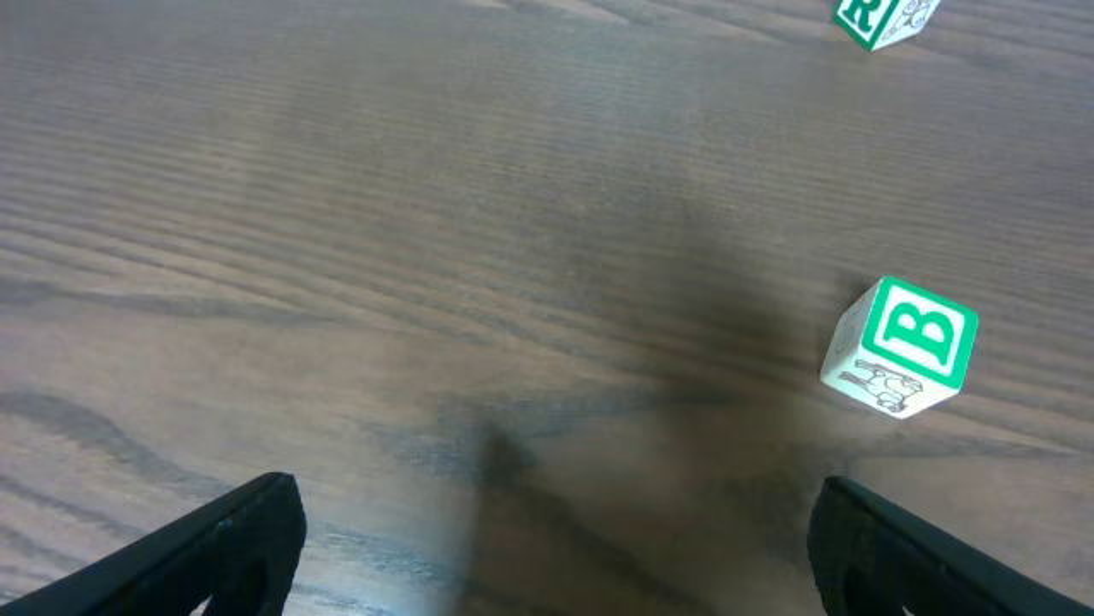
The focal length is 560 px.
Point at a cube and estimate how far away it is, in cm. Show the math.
Pixel: (906, 332)
Edges: (876, 410), (926, 291)
Size in the image = √((926 − 876)² + (410 − 291)²) = 129 px
Physical size ≈ 4.2 cm
Distance from the camera = focal length × physical size ÷ size in the image = 560 × 4.2 ÷ 129 = 18.2 cm
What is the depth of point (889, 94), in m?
0.25
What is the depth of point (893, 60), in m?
0.26
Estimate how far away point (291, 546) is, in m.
0.09
